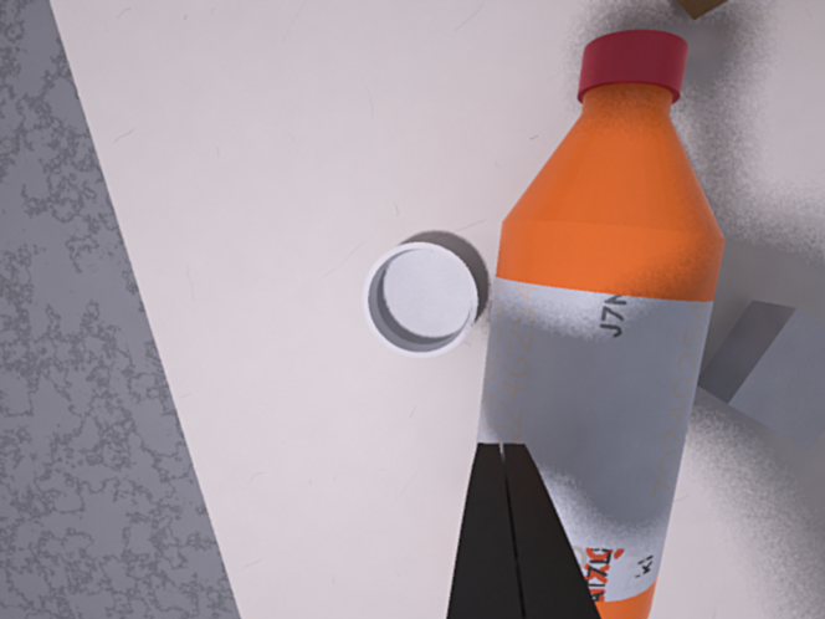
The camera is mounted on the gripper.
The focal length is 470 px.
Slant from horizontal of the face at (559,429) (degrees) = 22
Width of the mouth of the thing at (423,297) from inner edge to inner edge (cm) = 4
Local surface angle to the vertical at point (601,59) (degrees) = 41
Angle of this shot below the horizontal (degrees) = 79
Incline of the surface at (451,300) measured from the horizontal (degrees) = 0
